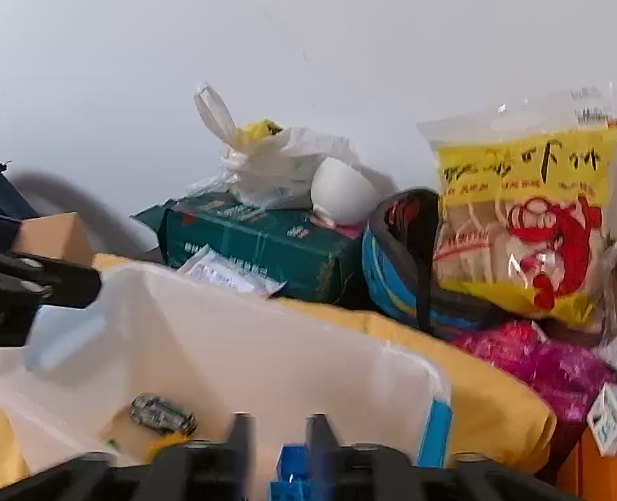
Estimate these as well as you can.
1. nearer the camera? point 142,437 or point 325,82
Closer: point 142,437
2. Of the two, point 119,410 and point 576,347, which is closest to the camera?
Looks like point 119,410.
3. What's the camera depth reading for point 462,418?
It's 387 millimetres away.
